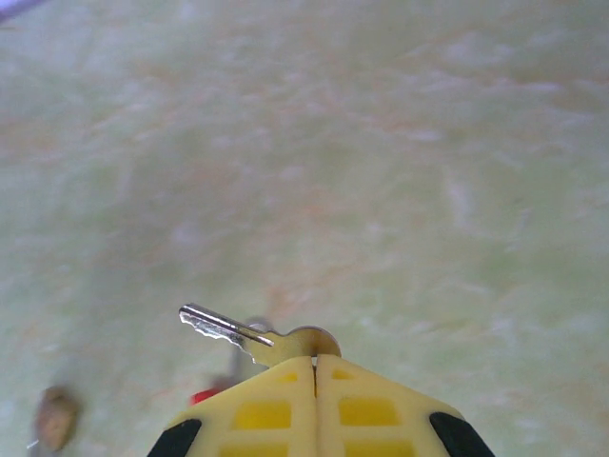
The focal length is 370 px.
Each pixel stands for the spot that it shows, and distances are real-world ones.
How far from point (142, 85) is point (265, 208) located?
8.15 inches

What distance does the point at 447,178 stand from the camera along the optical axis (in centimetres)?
23.4

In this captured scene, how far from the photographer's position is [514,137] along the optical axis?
0.220 metres

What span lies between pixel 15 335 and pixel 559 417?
53.2cm

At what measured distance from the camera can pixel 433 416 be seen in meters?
0.068

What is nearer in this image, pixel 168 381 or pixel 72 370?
pixel 168 381

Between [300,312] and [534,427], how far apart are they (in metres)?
0.154

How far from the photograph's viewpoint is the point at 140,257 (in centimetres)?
35.2

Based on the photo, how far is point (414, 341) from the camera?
233 millimetres

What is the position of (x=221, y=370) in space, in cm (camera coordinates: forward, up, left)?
(29.6, -11.3, 6.9)

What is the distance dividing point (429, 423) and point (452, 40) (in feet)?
0.815

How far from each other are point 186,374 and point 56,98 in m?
0.374

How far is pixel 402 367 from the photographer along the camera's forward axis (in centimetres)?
23.5

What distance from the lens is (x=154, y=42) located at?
376 millimetres

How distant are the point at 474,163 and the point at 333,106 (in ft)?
0.359

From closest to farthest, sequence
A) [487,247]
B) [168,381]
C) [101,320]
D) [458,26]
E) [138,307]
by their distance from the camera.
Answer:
[487,247] < [458,26] < [168,381] < [138,307] < [101,320]

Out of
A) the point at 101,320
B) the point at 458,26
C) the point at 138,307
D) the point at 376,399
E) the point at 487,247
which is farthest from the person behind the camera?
the point at 101,320

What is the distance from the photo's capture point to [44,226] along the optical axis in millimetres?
429

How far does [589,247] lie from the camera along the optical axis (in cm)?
19.8

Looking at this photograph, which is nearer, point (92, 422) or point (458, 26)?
point (458, 26)

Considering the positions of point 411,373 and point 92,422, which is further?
point 92,422

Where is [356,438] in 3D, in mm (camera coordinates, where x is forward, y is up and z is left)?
(64, -37, -9)

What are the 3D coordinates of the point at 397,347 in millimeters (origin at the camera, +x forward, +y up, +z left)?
(237, -76, -58)
